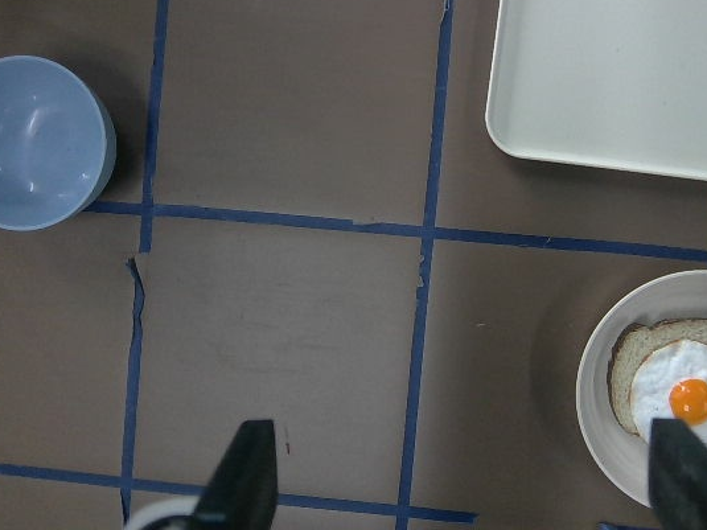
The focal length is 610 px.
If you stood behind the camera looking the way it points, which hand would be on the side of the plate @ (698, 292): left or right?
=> Right.
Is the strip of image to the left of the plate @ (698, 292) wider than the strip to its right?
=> Yes.
